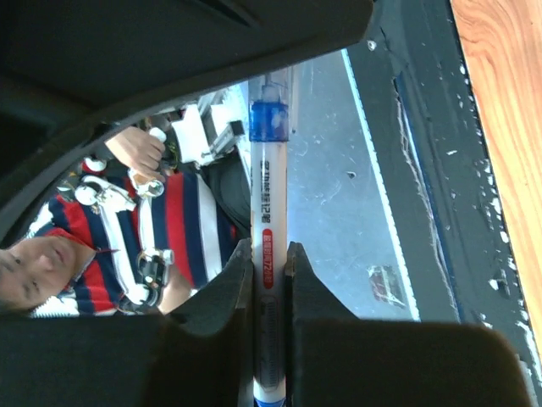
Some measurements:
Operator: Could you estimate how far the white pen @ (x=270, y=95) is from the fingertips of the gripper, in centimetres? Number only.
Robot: 6.7
